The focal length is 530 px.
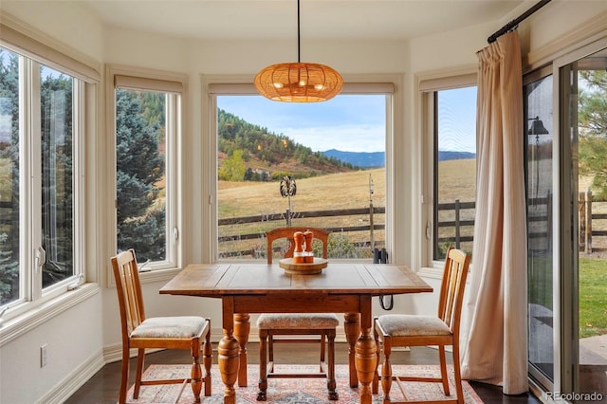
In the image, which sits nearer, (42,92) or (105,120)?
(42,92)

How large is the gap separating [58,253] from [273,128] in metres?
1.96

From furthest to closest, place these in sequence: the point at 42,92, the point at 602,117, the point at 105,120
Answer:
the point at 105,120, the point at 42,92, the point at 602,117

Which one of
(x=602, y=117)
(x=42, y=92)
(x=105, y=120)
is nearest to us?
(x=602, y=117)

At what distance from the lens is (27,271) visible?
9.73 feet

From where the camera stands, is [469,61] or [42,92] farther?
[469,61]

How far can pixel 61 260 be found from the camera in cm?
343

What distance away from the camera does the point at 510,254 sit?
10.5 ft

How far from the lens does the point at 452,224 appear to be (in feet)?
13.6

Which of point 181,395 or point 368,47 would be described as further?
point 368,47

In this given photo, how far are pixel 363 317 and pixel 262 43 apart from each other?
2509 millimetres

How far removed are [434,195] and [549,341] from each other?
146cm

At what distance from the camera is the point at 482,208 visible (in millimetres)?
3506

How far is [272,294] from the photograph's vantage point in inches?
107

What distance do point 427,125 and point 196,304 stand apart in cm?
237

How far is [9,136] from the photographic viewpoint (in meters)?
2.80

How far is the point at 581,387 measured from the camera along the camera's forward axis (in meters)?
2.80

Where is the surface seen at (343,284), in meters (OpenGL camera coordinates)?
(0.22, -0.44, -2.83)

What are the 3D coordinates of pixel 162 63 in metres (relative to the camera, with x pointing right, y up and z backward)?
(-1.10, 1.09, -4.15)

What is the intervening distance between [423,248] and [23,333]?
2.86 metres

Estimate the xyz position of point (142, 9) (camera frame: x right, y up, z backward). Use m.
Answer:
(-1.08, 1.30, -3.55)

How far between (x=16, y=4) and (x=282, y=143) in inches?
89.5

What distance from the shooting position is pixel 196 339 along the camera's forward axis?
2846 millimetres
